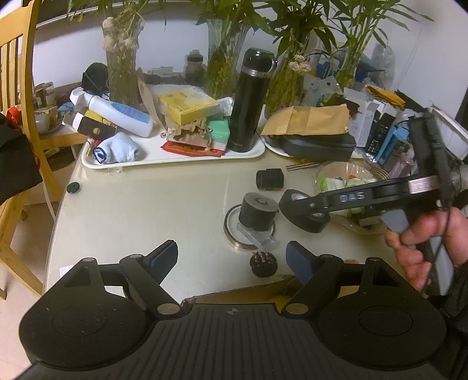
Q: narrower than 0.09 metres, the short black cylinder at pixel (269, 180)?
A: Yep.
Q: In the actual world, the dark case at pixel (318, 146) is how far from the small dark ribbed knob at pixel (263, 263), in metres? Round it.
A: 0.31 metres.
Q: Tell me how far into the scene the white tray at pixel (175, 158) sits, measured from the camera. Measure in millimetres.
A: 437 millimetres.
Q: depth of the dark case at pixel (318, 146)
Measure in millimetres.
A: 469 millimetres.
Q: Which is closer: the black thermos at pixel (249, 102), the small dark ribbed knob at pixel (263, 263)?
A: The small dark ribbed knob.
